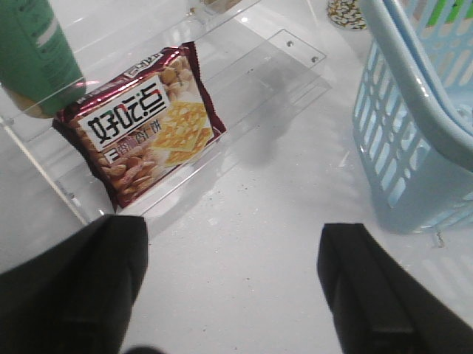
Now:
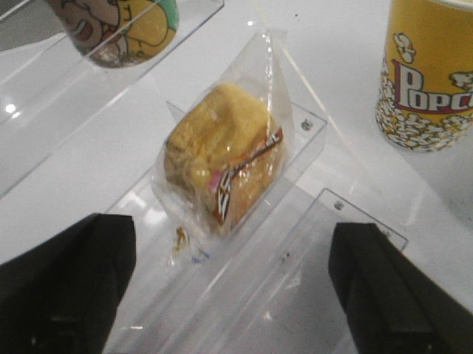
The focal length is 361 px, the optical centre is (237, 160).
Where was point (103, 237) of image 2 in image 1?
on the gripper
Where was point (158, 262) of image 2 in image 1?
hidden
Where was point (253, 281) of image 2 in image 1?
[227, 82]
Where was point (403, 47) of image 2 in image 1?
out of view
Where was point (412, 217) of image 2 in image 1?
[335, 60]
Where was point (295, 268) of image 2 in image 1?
[255, 78]
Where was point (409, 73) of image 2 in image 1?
out of view
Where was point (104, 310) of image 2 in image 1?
on the gripper
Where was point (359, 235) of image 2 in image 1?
on the gripper
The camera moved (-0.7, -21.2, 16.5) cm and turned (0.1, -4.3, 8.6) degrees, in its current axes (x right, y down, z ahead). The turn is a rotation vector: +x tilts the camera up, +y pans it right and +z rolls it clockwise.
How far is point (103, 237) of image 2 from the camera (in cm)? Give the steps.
Same point in image 1: it moves with the camera, so can't triangulate
Depth ≈ 9.7 cm
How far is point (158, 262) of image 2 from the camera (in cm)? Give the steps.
Same point in image 1: hidden, so can't triangulate
Depth ≈ 34.6 cm
